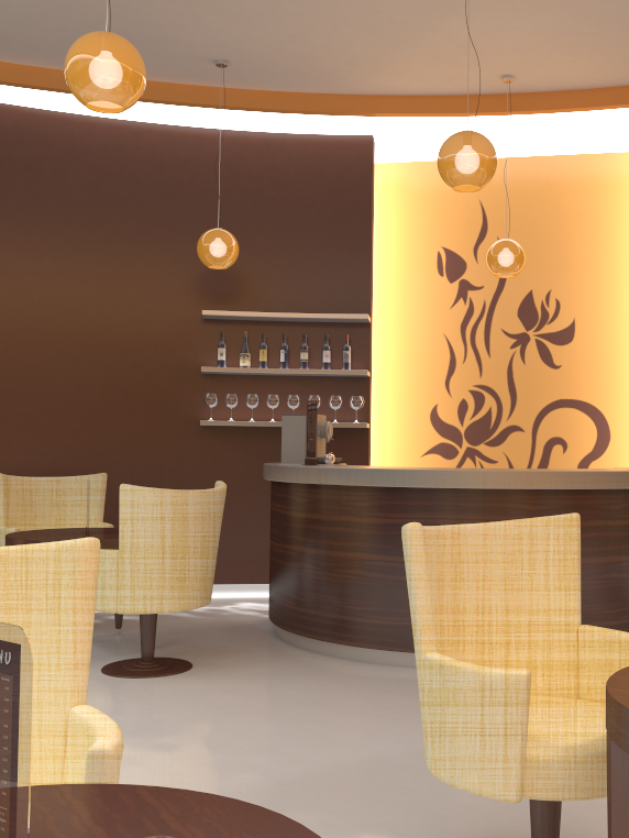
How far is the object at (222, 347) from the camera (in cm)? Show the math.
Edges: (222, 331), (221, 367)
Physical size ≈ 29.0 cm
Size in pixels = √((222 - 221)² + (367 - 331)²) = 36 px
Focal length ≈ 980 px
Depth = focal length × physical size / size in pixels = 980 × 29.0 / 36 = 789.4 cm
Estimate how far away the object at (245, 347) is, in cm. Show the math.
Edges: (245, 332), (245, 368)
Physical size ≈ 29.3 cm
Size in pixels = 368 - 332 = 36 px
Depth = focal length × physical size / size in pixels = 980 × 29.3 / 36 = 797.6 cm
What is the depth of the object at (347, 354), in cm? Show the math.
Edges: (346, 334), (346, 370)
Physical size ≈ 28.8 cm
Size in pixels = 370 - 334 = 36 px
Depth = focal length × physical size / size in pixels = 980 × 28.8 / 36 = 784.0 cm
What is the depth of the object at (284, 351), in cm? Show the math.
Edges: (284, 333), (284, 369)
Physical size ≈ 28.4 cm
Size in pixels = 369 - 333 = 36 px
Depth = focal length × physical size / size in pixels = 980 × 28.4 / 36 = 773.1 cm
